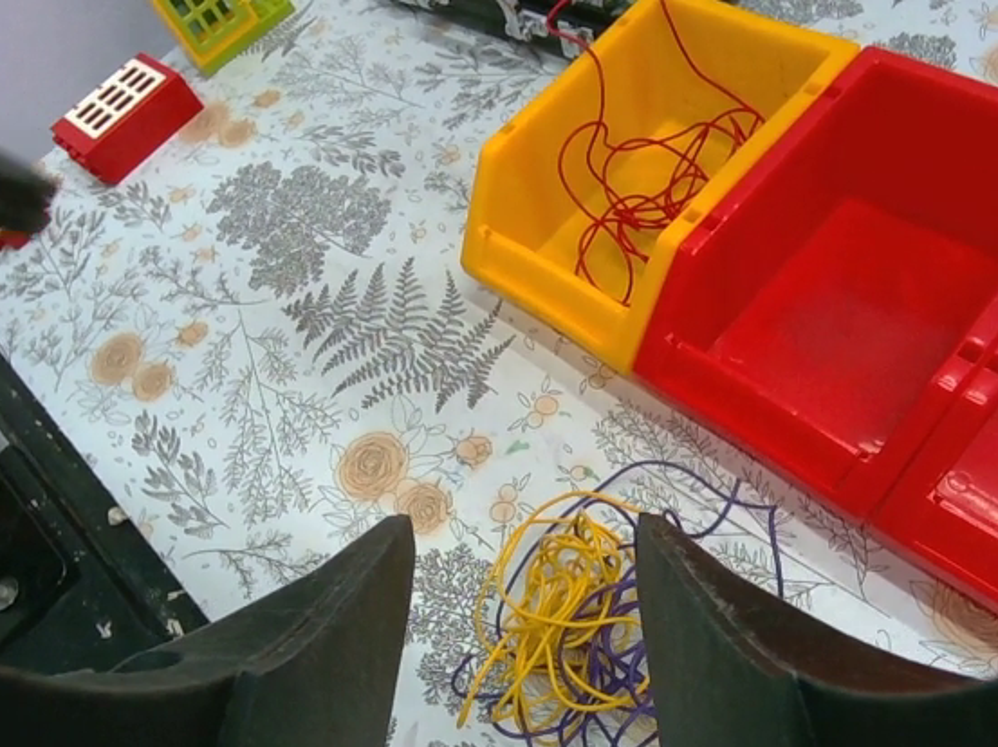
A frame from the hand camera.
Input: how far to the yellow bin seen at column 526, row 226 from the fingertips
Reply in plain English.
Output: roughly 279 mm
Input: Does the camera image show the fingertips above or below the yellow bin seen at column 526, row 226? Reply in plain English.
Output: In the camera image, the fingertips are below the yellow bin seen at column 526, row 226.
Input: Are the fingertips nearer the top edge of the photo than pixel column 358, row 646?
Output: yes
